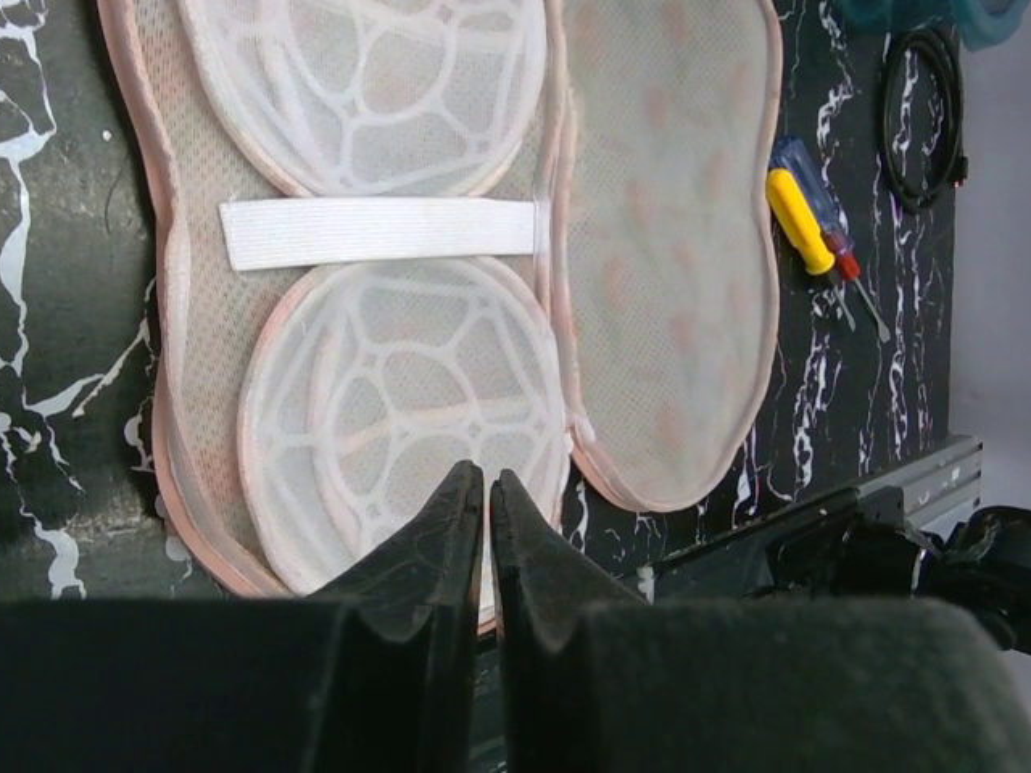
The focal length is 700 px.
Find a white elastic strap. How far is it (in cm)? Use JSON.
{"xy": [282, 232], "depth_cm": 23.2}
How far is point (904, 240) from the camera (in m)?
0.572
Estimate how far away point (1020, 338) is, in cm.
66.3
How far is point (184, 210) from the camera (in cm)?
21.5
